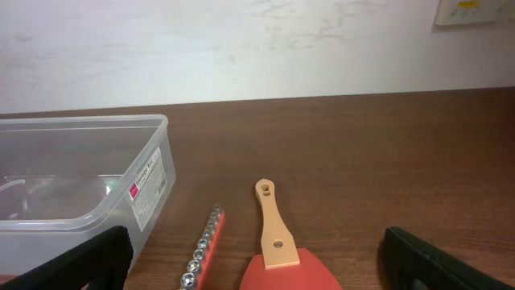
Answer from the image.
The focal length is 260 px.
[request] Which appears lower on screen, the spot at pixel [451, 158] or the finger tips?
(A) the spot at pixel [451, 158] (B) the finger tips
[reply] B
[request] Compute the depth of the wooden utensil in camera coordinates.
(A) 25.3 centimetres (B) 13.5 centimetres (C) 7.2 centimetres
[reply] A
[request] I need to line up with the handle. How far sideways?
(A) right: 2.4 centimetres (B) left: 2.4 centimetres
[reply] A
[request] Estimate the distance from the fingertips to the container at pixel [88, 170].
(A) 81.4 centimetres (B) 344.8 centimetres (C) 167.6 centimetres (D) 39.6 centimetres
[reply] D
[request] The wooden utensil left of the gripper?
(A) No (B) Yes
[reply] A
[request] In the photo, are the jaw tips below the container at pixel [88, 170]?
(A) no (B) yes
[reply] B
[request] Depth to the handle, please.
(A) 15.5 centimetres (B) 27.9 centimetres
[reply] B
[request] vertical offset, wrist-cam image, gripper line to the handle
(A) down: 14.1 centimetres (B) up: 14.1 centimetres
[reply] A
